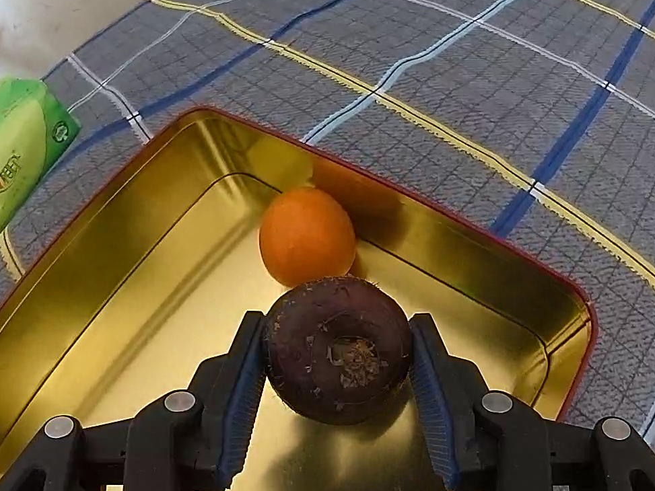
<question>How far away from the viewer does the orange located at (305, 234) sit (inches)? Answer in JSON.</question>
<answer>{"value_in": 5.7}</answer>
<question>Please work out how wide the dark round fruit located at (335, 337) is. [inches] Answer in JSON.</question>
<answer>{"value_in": 1.5}</answer>
